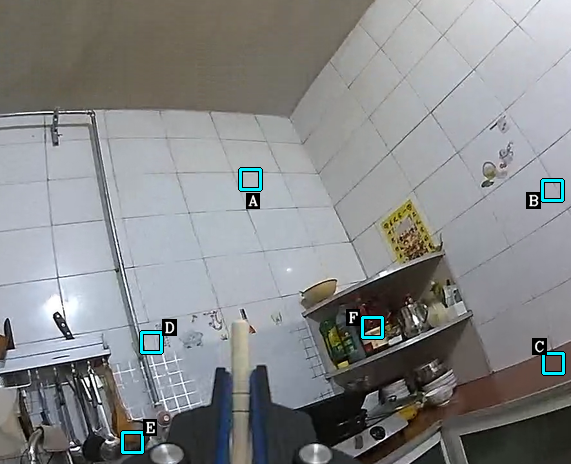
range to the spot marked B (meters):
1.37
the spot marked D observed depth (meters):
1.45
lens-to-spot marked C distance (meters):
1.15
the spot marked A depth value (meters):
2.22
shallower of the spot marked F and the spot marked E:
spot marked E
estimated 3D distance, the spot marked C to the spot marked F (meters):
0.83
